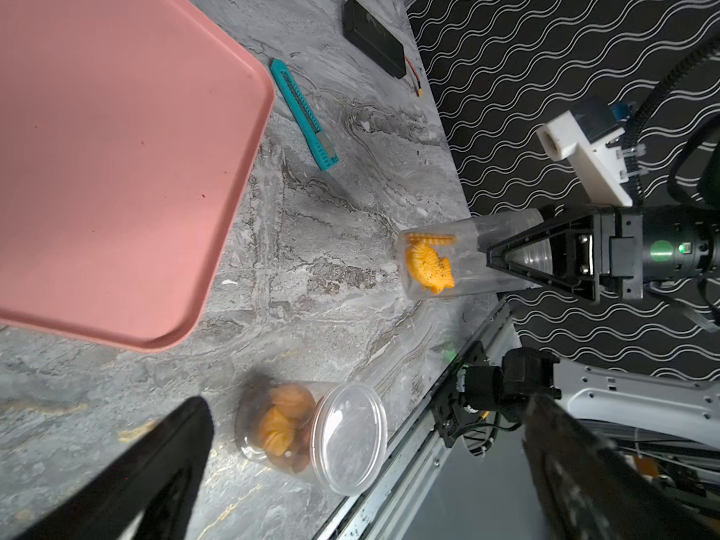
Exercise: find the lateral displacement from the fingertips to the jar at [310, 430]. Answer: Left by 0.044 meters.
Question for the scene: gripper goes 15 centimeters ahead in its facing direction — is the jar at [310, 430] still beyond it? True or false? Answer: False.
